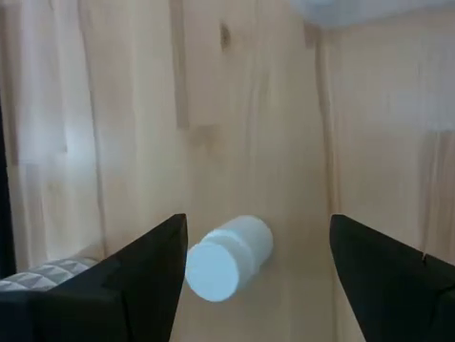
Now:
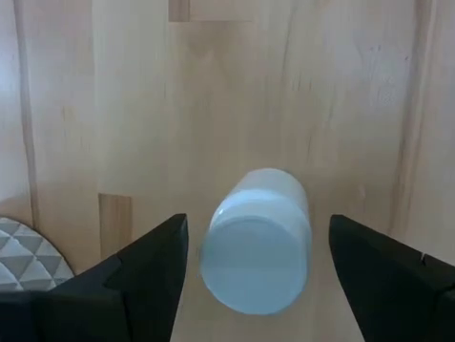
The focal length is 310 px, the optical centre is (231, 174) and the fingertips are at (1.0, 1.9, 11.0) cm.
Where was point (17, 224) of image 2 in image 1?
[95, 262]
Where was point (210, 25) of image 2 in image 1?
[201, 129]
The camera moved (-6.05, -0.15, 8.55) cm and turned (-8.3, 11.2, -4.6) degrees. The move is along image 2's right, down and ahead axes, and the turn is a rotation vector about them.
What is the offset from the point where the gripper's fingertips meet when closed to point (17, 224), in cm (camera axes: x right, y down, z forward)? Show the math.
Match in image 1: (95, 262)
Lens distortion: small
Without the rotation = (95, 262) rotated by (8.3, -11.2, 4.6) degrees = (15, 208)
Disparity in y = 208 - 224 = -16 px
Pixels from centre = 208 - 174 = 34 px
Depth = (focal length * move down - pixels from centre * move ahead) / disparity = (310 * (-0.15) - 34 * 8.55) / (-16) = (-46.5 - 290.7) / (-16) = -337.2 / (-16) = 21.1 cm
Right of the camera ~ -14.8 cm
Down from the camera ~ 3.4 cm
From the fingertips = (right, down, depth) - fingertips = (-14.8, 3.4, 21.1) - (1.0, 1.9, 11.0) = (-15.8, 1.5, 10.1) cm
Would closing now pinch that exact spot? no
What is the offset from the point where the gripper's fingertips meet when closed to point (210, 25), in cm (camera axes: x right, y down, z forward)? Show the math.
Match in image 1: (201, 129)
Lens distortion: small
Without the rotation = (201, 129) rotated by (8.3, -11.2, 4.6) degrees = (142, 74)
Disparity in x = 142 - 210 = -68 px
Pixels from centre = 142 - 231 = -89 px
Depth = (focal length * move right - pixels from centre * move ahead) / disparity = (310 * (-6.05) - (-89) * 8.55) / (-68) = (-1875.5 - (-760.95)) / (-68) = -1114.55 / (-68) = 16.4 cm
Right of the camera = (x - centre x) * depth / focal length = (210 - 231) * 16.4 / 310 = -1.1 cm
Down from the camera = (y - centre y) * depth / focal length = (25 - 174) * 16.4 / 310 = -7.9 cm
From the fingertips = (right, down, depth) - fingertips = (-1.1, -7.9, 16.4) - (1.0, 1.9, 11.0) = (-2.1, -9.8, 5.4) cm
Would closing now pinch that exact spot? no
